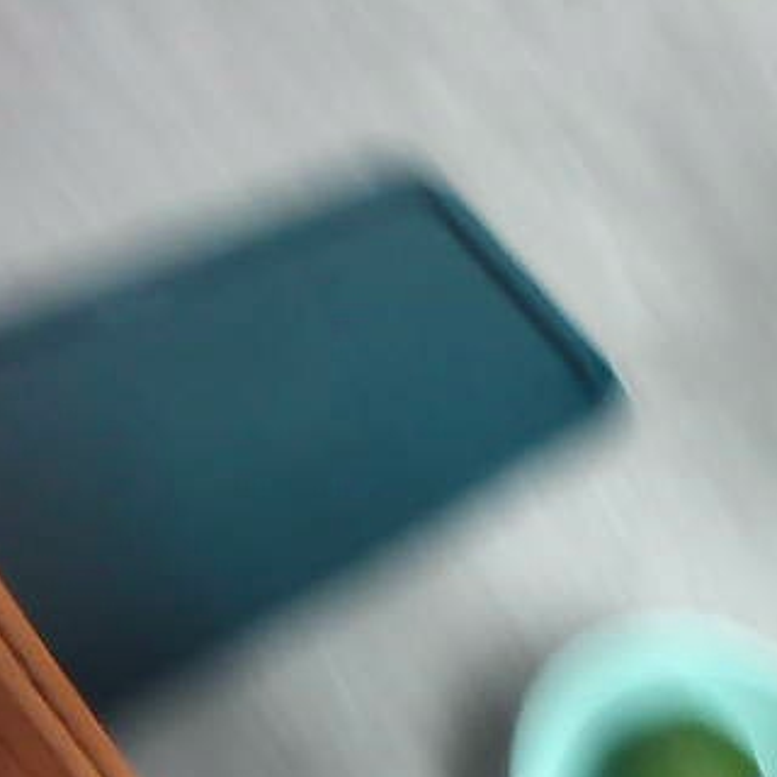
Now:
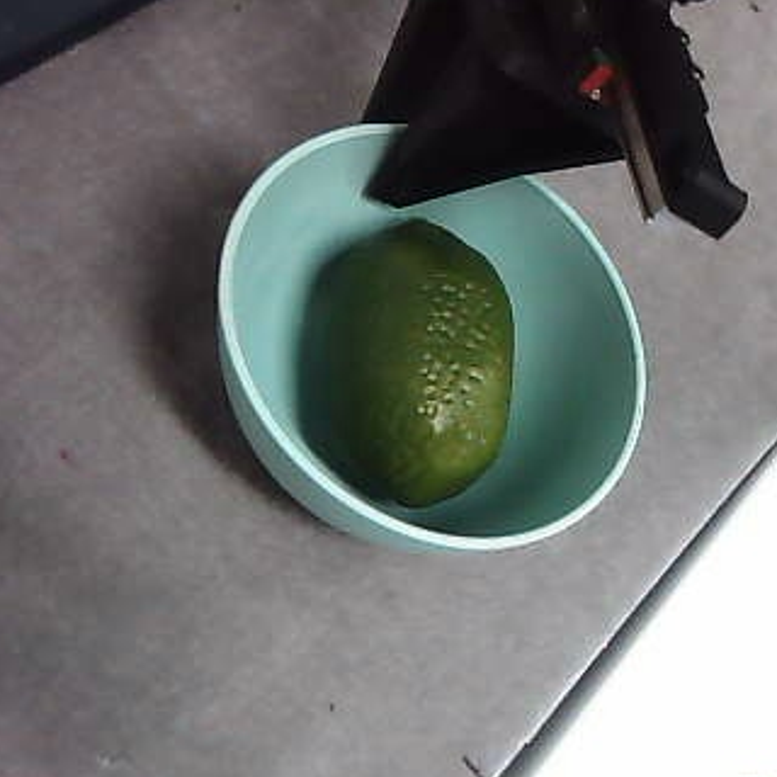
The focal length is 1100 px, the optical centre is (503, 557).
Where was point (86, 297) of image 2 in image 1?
[410, 758]
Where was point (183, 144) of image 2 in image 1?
[498, 623]
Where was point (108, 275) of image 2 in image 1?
[429, 738]
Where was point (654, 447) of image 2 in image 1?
out of view
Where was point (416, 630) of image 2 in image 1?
out of view
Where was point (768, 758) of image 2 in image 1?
out of view
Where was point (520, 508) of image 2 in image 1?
out of view
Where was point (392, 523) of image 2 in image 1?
out of view
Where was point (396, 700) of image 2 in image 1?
out of view
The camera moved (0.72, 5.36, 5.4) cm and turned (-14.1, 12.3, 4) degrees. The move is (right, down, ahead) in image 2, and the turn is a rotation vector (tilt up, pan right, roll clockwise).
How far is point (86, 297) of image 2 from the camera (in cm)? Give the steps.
In image 1: (410, 758)
Lens distortion: small
Without the rotation = (410, 758) rotated by (14.1, -12.3, -4) degrees = (172, 501)
Shift in y = 501 - 297 = 204 px
Pixels from centre = 501 - 557 = -56 px
Depth = (focal length * move down - pixels from centre * move ahead) / shift = (1100 * 5.36 - (-56) * 5.4) / 204 = (5896 - (-302.4)) / 204 = 6198.4 / 204 = 30.4 cm
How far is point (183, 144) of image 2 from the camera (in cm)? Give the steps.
In image 1: (498, 623)
Lens distortion: small
Without the rotation = (498, 623) rotated by (14.1, -12.3, -4) degrees = (250, 356)
Shift in y = 356 - 144 = 212 px
Pixels from centre = 356 - 557 = -201 px
Depth = (focal length * move down - pixels from centre * move ahead) / shift = (1100 * 5.36 - (-201) * 5.4) / 212 = (5896 - (-1085.4)) / 212 = 6981.4 / 212 = 32.9 cm
